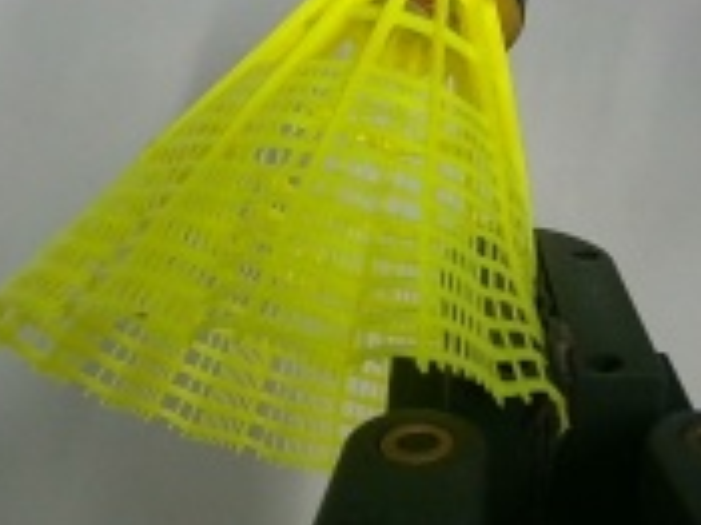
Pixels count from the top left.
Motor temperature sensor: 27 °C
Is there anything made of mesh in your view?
Yes, there is.
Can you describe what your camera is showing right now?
A bright yellow shuttlecock with a netted plastic skirt fills much of the view, its open end pointing down and to the left. Dark gripper parts, one with a brass-coloured ring, are at the lower right. The background is a plain grey surface.
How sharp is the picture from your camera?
The picture is rather soft and blurry, with little fine detail.
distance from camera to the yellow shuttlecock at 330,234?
0.080 m
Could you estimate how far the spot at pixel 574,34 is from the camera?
0.187 m
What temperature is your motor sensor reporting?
27 °C
